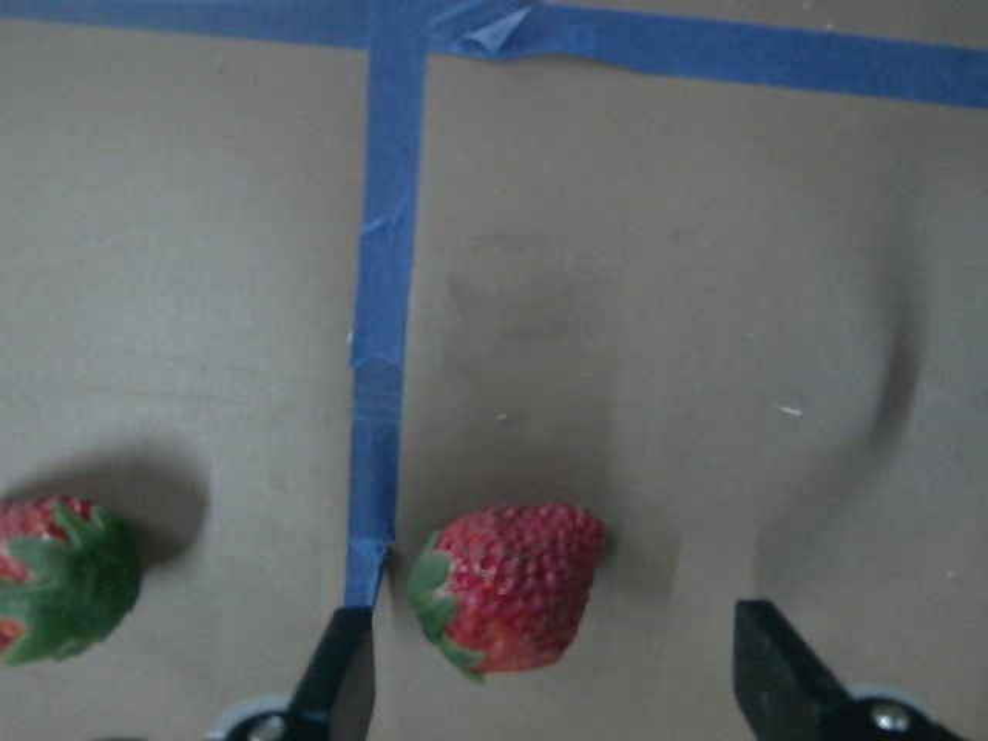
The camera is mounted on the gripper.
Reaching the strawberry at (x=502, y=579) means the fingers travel 11 millimeters to the left, 24 millimeters up and 30 millimeters back.
